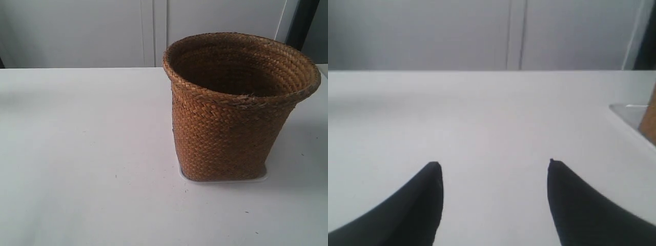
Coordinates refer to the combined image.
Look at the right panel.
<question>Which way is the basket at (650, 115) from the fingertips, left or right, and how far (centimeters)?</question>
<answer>right: 25.6</answer>
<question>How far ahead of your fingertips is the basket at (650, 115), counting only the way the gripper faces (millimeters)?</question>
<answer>281</answer>
